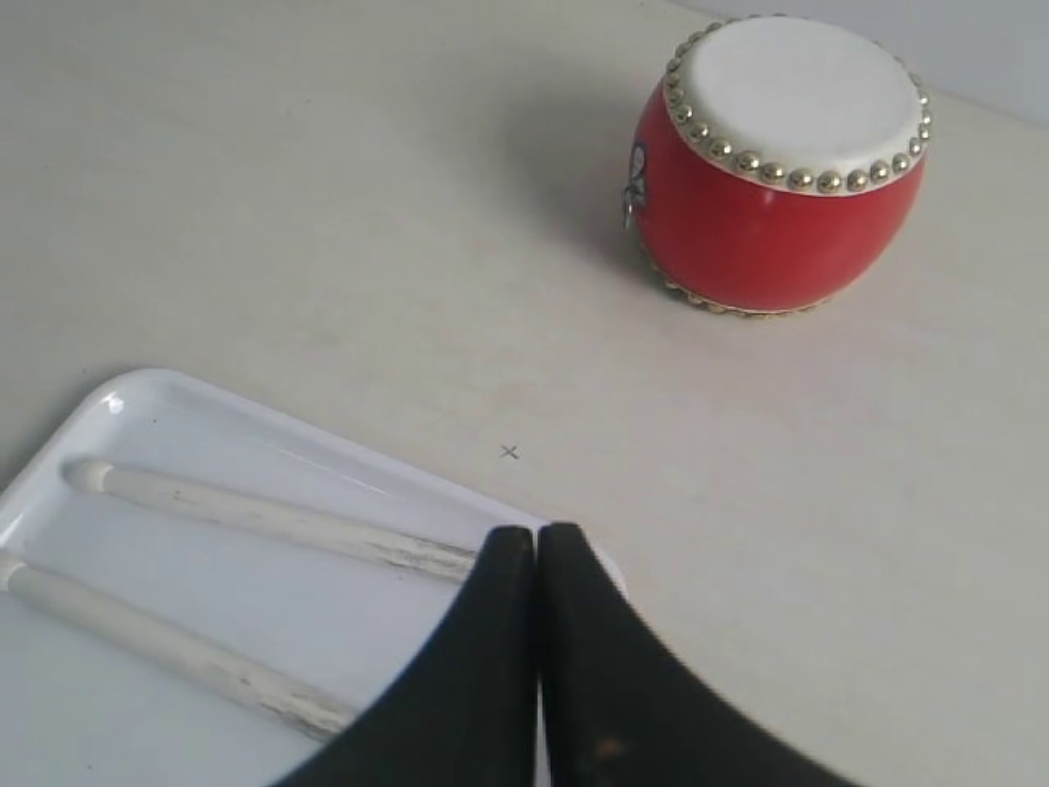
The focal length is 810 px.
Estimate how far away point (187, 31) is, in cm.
54.2
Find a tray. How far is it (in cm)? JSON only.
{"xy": [92, 714], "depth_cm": 30.7}
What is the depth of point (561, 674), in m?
0.08
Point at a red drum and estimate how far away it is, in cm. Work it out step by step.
Location: (777, 156)
Opposite edges: (640, 124), (907, 213)
Size in pixels = sqrt((907 - 640)^2 + (213 - 124)^2) = 281 px
Physical size ≈ 13.1 cm
Depth = focal length * physical size / size in pixels = 810 * 13.1 / 281 = 37.8 cm
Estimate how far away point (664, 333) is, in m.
0.42
